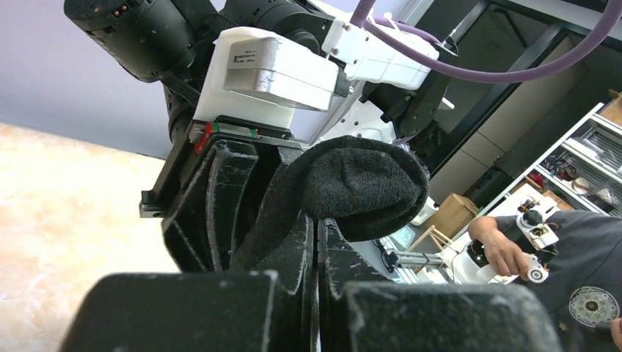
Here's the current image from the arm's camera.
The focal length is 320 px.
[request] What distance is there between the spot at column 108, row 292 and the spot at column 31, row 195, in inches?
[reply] Approximately 20.1 in.
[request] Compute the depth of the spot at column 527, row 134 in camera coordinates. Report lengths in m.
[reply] Its depth is about 3.537 m.
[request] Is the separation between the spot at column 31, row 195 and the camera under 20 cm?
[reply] No.
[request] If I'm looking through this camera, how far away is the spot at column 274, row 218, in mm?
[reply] I'd say 143 mm.
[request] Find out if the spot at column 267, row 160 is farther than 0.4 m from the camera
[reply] No.
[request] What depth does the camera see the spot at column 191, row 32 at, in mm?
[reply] Roughly 198 mm.
